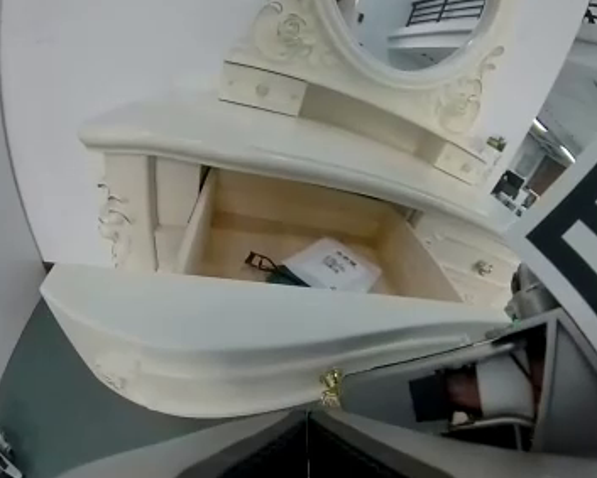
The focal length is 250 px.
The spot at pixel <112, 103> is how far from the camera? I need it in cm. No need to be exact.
57 cm.
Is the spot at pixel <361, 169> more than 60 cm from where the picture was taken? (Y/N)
N.
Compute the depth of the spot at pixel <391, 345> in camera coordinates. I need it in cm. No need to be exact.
17 cm.
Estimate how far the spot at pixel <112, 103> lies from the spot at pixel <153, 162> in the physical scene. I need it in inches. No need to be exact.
18 in.
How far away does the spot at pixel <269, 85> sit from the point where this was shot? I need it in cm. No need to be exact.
49 cm.
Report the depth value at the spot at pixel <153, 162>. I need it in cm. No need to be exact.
31 cm.
